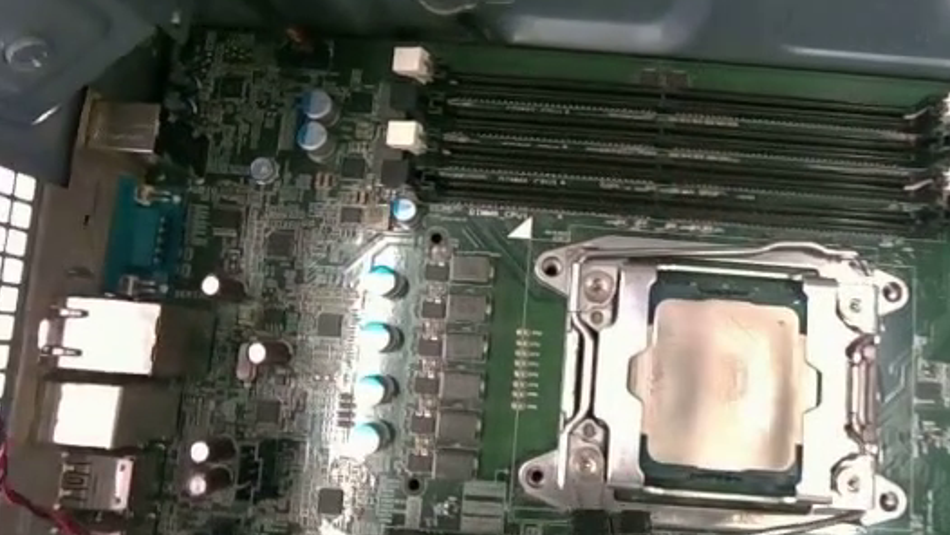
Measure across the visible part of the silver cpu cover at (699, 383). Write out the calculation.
Actual size ≈ 8.2 cm
Opposite edges: (565, 380), (875, 389)
Size in pixels = √((875 - 565)² + (389 - 380)²) = 310 px
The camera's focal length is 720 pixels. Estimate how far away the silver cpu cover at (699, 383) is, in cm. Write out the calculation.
Distance = focal length · actual size / size in pixels = 720 · 8.2 / 310 = 19.0 cm
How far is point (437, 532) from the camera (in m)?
0.187
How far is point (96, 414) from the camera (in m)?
0.162
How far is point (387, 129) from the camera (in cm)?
20.1
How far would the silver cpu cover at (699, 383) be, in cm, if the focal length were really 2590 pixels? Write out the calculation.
Distance = focal length · actual size / size in pixels = 2590 · 8.2 / 310 = 68.5 cm
